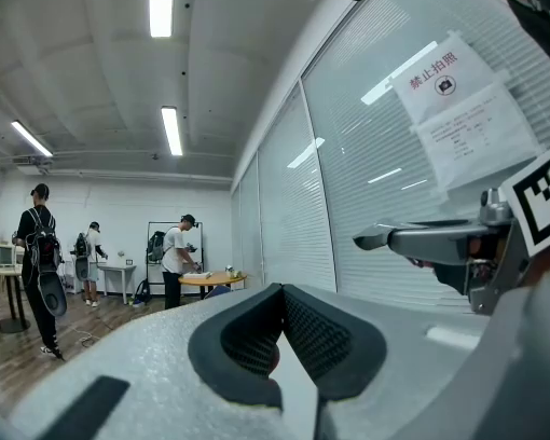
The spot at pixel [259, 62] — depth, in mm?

1725 millimetres.

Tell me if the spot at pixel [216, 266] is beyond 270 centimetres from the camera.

Yes.

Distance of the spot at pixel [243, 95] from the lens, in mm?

2332 millimetres.

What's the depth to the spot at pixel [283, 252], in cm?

131.6 centimetres.

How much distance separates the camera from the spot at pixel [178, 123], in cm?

286.8 centimetres.

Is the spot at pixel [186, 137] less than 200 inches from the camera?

Yes.

